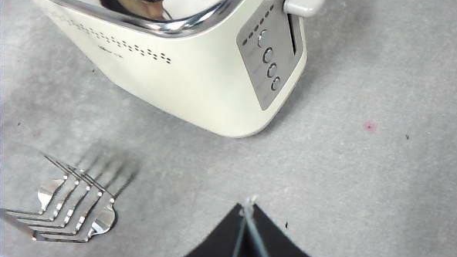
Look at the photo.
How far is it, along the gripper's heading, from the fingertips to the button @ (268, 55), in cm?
19 centimetres ahead.

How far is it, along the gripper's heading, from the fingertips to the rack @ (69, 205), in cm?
23 centimetres ahead.

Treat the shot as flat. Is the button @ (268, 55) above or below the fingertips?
In the shot, the button @ (268, 55) is above the fingertips.

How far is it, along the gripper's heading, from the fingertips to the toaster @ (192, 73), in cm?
15 centimetres ahead.

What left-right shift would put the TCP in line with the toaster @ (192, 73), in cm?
That's 5 centimetres left.

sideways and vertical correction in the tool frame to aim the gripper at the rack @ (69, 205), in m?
You'd move 0.21 metres left and 0.14 metres down.

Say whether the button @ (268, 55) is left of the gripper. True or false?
false

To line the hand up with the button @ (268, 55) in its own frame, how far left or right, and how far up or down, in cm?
Go 1 centimetre right and 3 centimetres up.

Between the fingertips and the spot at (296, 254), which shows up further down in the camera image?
The spot at (296, 254) is further down in the camera image.

